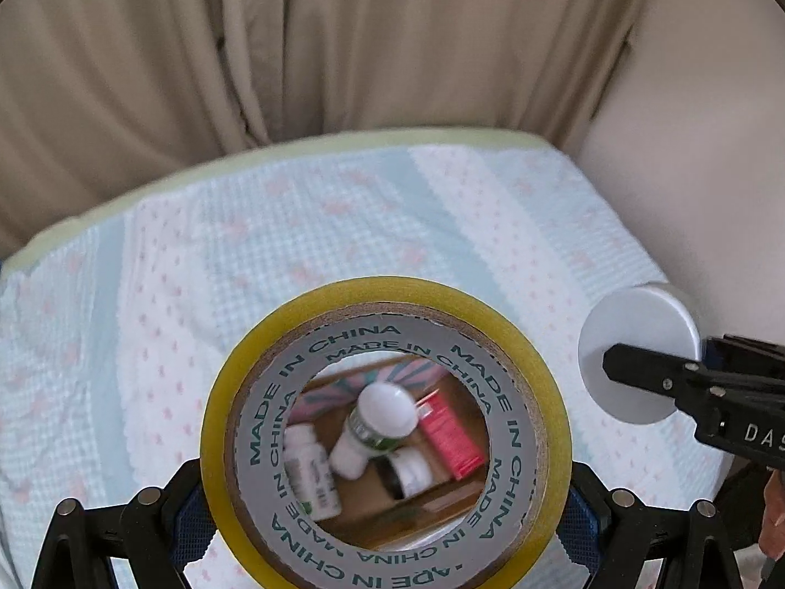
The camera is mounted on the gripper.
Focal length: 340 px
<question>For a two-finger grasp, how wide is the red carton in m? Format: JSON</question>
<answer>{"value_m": 0.040}</answer>
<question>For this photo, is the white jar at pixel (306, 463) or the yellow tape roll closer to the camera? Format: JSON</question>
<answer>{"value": "yellow tape roll"}</answer>
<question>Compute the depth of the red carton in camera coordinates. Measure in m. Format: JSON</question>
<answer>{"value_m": 0.350}</answer>
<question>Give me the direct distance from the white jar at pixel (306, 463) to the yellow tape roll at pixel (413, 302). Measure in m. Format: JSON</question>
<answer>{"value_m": 0.284}</answer>
